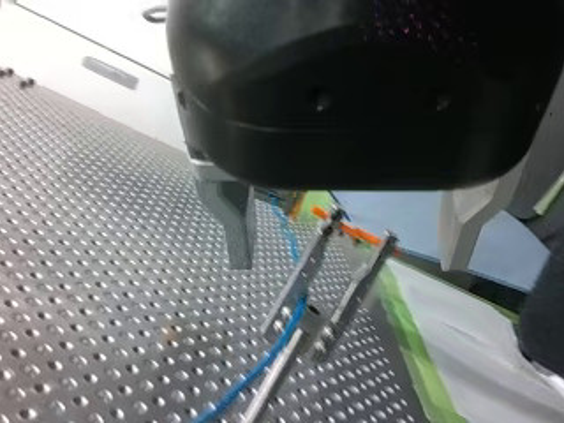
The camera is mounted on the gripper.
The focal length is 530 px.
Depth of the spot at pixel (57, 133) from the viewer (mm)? 652 mm
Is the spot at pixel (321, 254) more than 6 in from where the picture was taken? yes
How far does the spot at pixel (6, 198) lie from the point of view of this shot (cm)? 45.1 cm
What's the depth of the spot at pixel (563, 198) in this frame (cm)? 124.2 cm
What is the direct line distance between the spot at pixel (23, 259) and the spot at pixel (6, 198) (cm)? 9.3 cm
